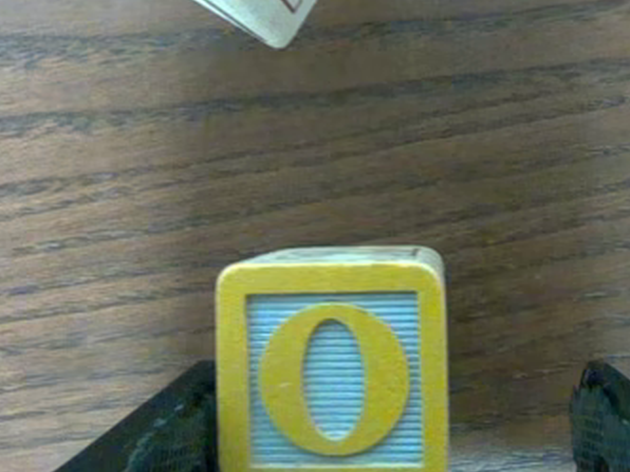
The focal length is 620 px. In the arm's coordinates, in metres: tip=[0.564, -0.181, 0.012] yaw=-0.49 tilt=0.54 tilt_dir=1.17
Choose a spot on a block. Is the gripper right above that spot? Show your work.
Block: at (334, 397)
Going straight down, the gripper lands at: (390, 398)
Offset right in the picture ≈ -0.006 m
Offset up in the picture ≈ 0.005 m
Picture right, in the arm's axes = (cos(yaw), sin(yaw)) = (cos(-0.49), sin(-0.49)) = (0.882, -0.471)
Picture up, in the arm's axes = (-sin(yaw), cos(yaw)) = (0.471, 0.882)
Move = offset right * picture right + offset up * picture up = -0.006 * (0.882, -0.471) + 0.005 * (0.471, 0.882) = (-0.003, 0.007) m
New position = tip + move = (0.564, -0.181) + (-0.003, 0.007) = (0.561, -0.174) m
Distance to move = sqrt((-0.003)^2 + 0.007^2) = 0.008 m
Lined up (within 0.02 m)? 0.008 < 0.02, so yes
